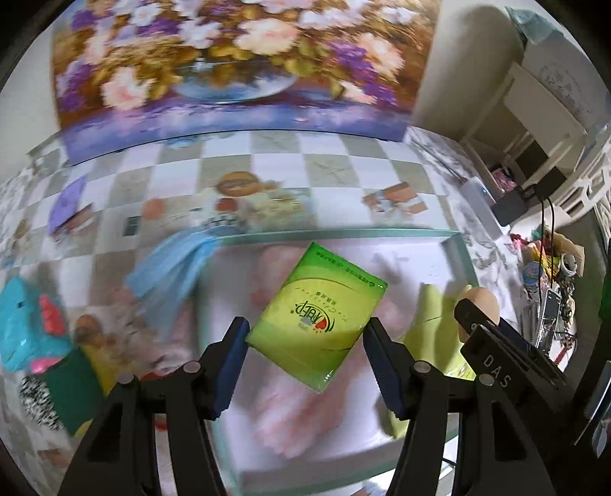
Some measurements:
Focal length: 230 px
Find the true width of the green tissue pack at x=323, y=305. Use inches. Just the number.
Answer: 1.7
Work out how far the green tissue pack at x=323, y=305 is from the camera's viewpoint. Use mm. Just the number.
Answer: 109
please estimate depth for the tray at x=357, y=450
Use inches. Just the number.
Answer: 6.4
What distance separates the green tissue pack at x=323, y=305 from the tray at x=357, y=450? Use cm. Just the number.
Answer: 17.1
